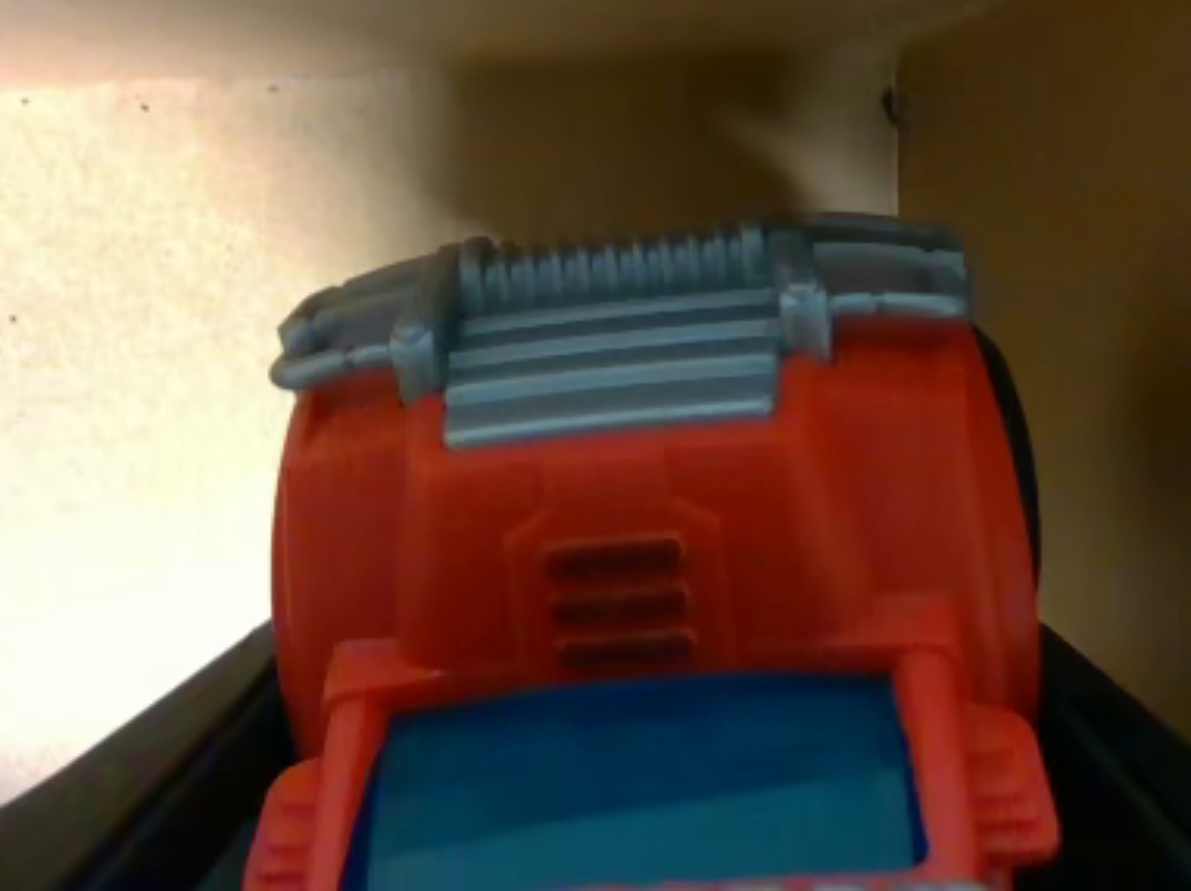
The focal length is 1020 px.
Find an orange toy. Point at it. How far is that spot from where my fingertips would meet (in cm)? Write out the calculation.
Where the fingertips would meet: at (652, 697), depth ≈ 9.5 cm
Orange toy: at (771, 531), depth ≈ 6.8 cm
Ahead = object depth − fingertip depth = 6.8 − 9.5 = -2.7 cm
Right of the fingertips ≈ 0.8 cm
Down from the fingertips ≈ -2.1 cm
Straight-line distance = √(ahead² + right² + down²) = √((-2.7)² + 0.8² + (-2.1)²) = 3.5 cm
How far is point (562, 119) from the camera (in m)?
0.160
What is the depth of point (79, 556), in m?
0.165
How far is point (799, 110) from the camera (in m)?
0.162
